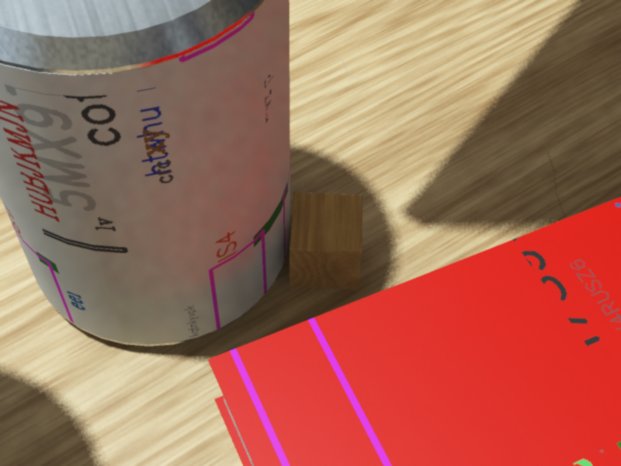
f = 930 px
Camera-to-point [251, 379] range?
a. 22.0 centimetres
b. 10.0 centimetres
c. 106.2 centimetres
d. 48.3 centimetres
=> a
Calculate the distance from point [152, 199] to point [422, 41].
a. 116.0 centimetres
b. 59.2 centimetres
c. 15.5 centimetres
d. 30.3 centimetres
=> c
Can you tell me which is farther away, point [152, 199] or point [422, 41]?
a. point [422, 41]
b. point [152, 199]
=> a
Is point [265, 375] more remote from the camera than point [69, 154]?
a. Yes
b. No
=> a
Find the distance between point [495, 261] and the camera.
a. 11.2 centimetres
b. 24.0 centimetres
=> b
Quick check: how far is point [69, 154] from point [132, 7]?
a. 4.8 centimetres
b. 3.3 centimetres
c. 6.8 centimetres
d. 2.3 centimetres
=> b
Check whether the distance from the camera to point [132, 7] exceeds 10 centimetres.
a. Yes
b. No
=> a
